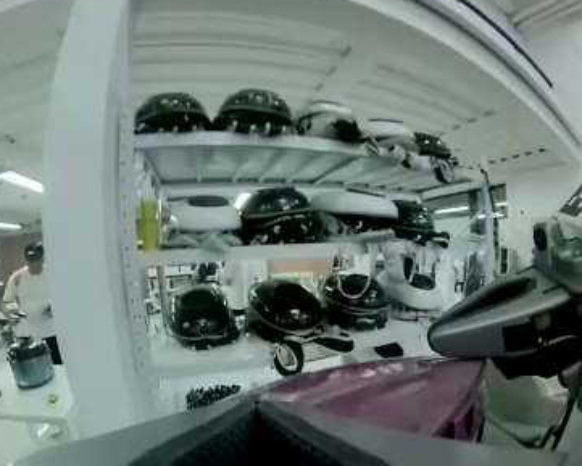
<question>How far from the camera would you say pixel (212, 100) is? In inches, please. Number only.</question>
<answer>83</answer>
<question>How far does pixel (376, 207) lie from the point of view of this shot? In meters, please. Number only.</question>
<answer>0.99</answer>
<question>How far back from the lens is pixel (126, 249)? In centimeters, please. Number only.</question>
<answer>70</answer>
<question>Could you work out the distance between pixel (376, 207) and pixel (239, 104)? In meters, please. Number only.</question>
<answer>0.65</answer>
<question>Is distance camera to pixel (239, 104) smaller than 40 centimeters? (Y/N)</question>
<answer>N</answer>
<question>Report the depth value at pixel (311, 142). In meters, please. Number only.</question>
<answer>0.95</answer>
